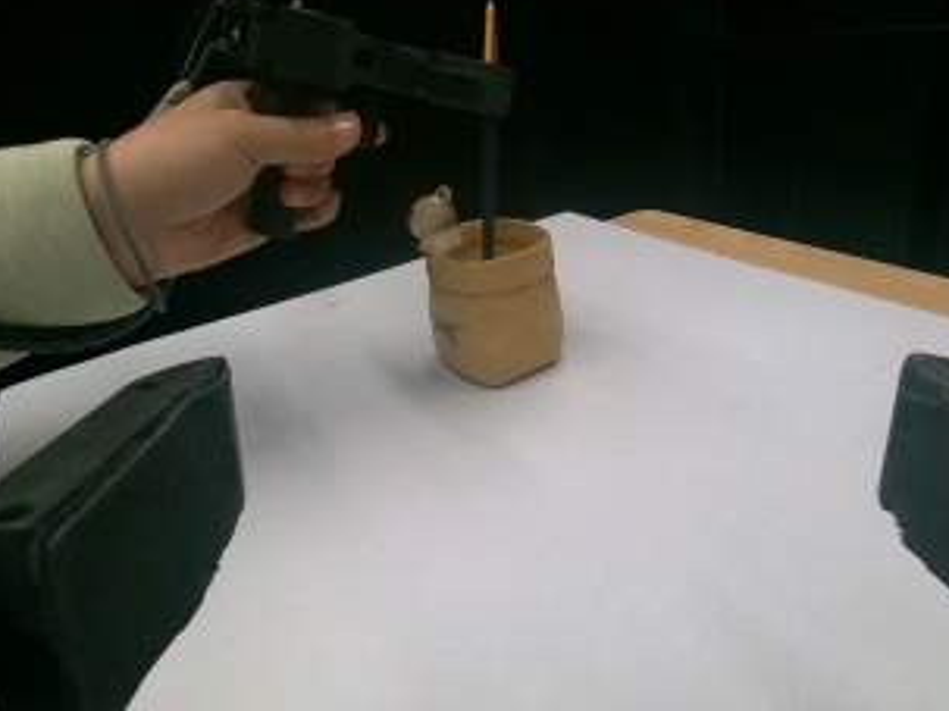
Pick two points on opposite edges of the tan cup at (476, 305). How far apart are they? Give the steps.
Real size ≈ 7.3 cm
Opposite edges: (430, 311), (557, 295)
Apparent size = sqrt((557 - 430)^2 + (311 - 295)^2) = 128 px
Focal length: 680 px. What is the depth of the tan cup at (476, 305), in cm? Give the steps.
Depth = focal length * real size / apparent size = 680 * 7.3 / 128 = 38.8 cm
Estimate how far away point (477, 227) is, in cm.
41.2
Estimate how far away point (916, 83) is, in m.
1.284
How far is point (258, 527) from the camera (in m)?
0.303
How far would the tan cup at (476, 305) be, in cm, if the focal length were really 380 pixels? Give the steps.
Depth = focal length * real size / apparent size = 380 * 7.3 / 128 = 21.7 cm
